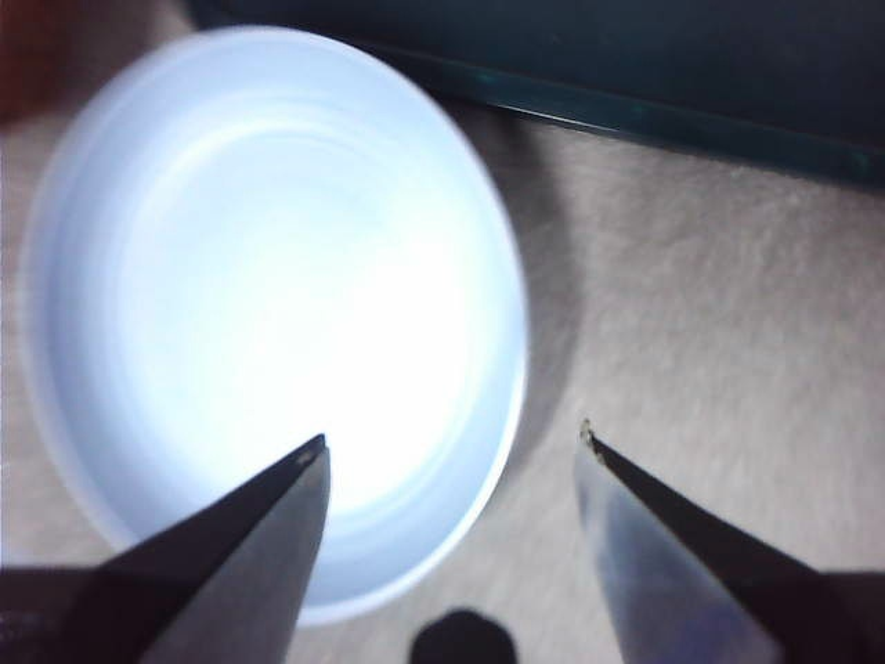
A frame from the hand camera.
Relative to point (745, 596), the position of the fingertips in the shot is higher.
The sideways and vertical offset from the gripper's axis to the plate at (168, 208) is 11.5cm to the left and 2.7cm up.
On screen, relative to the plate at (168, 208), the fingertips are lower.
